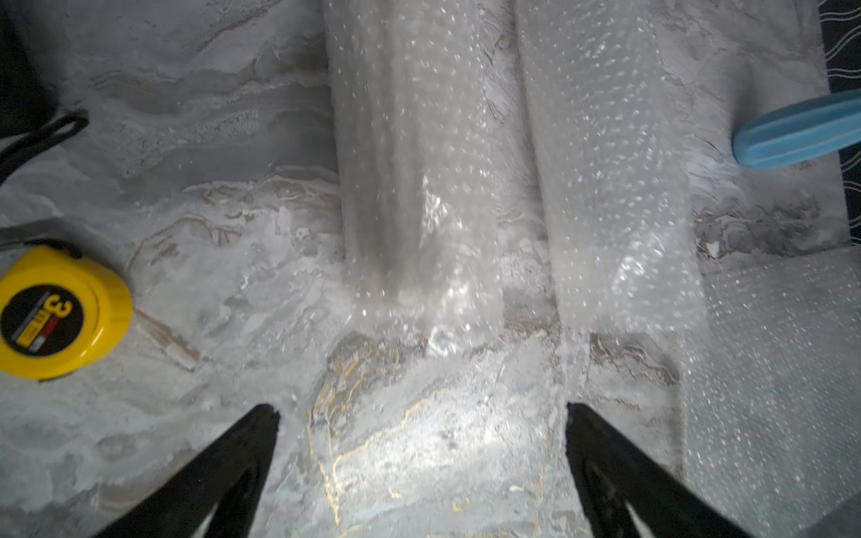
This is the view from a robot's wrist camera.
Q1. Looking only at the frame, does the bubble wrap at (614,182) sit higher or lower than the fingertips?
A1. Higher

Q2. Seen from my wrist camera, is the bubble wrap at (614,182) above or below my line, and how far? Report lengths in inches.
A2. Up 1.5 in

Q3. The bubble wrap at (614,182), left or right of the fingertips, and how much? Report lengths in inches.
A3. Right 5.1 in

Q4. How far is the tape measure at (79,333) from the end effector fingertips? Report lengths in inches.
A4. Around 7.5 in

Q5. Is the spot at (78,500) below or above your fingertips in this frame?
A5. Below

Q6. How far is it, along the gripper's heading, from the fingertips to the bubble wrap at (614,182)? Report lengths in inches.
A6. Around 5.7 in

